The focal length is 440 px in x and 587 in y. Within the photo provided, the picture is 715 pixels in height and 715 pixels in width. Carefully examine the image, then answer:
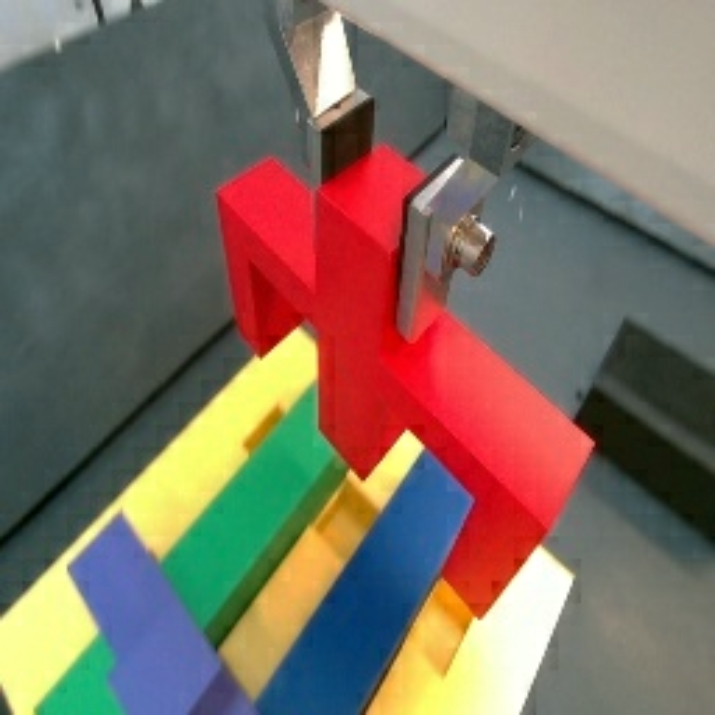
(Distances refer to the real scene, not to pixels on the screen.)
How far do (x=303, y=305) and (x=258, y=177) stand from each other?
5.4cm

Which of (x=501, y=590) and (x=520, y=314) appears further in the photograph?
(x=520, y=314)

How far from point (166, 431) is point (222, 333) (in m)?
0.086

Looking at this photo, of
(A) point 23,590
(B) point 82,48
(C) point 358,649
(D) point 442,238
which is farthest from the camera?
(B) point 82,48

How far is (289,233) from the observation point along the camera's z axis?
6.81 inches

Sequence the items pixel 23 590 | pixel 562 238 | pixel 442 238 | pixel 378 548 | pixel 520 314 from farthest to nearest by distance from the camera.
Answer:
1. pixel 562 238
2. pixel 520 314
3. pixel 23 590
4. pixel 378 548
5. pixel 442 238

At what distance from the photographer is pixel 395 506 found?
238 millimetres

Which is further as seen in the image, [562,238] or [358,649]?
[562,238]

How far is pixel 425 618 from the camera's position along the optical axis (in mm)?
259

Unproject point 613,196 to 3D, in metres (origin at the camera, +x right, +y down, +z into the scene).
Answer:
(0.295, -0.137, 0.484)

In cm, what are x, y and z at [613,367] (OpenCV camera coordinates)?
(22.6, 0.4, 37.2)

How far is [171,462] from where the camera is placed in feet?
0.923

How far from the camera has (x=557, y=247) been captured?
46.7cm

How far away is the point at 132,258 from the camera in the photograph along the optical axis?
14.08 inches

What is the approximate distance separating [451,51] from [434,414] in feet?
0.270

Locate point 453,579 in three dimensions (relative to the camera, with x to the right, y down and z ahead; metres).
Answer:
(0.041, 0.064, 0.171)

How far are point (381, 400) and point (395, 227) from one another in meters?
0.049

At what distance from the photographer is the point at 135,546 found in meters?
0.212

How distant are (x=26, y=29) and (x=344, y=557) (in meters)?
0.744

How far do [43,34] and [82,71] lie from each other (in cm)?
44.5

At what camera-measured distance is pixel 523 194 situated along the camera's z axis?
0.512 meters

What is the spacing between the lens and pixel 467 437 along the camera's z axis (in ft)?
0.434

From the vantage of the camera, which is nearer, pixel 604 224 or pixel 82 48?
pixel 82 48
